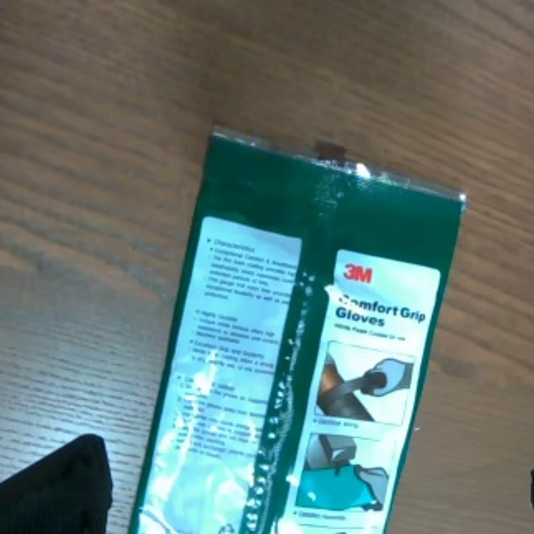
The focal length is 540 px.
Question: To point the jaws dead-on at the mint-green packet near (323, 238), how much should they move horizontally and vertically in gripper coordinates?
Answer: Right by 0.001m and down by 0.033m

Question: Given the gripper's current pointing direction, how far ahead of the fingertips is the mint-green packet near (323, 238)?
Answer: 0.186m

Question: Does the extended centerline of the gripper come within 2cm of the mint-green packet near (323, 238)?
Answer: Nope

